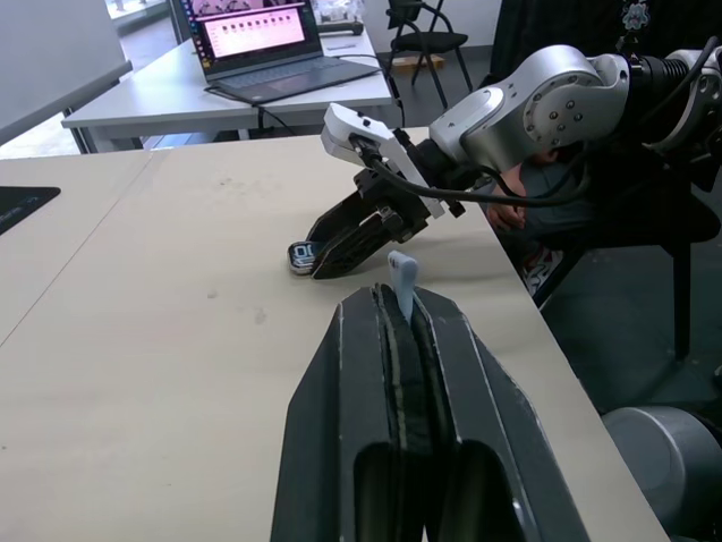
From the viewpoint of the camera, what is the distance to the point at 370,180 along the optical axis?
0.314m

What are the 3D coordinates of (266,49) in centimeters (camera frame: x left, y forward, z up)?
(23.9, 112.8, 56.0)

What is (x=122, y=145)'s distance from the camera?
960 millimetres

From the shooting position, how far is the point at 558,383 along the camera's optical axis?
270mm

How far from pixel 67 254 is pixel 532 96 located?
41.8 cm

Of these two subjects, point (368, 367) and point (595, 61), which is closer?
point (368, 367)

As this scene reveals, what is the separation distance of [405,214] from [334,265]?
0.071m

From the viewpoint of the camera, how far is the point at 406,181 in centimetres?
28.4

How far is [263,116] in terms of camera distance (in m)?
0.903

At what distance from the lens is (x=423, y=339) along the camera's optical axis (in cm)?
7.4

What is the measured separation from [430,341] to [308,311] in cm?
26.4

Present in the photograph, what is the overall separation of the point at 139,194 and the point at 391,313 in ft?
1.711

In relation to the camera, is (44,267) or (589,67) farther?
(44,267)

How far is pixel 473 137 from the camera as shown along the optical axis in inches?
11.92

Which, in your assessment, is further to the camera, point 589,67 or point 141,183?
point 141,183

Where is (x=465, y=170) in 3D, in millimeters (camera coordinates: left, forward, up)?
(-74, 321, 72)

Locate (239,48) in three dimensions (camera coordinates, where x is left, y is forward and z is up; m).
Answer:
(0.298, 1.092, 0.546)

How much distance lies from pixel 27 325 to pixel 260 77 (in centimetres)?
88.0

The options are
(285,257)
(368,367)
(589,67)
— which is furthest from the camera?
(285,257)

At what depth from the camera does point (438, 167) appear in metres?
0.319

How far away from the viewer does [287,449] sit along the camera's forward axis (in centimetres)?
6.1

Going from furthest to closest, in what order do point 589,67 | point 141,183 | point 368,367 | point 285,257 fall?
point 141,183, point 285,257, point 589,67, point 368,367
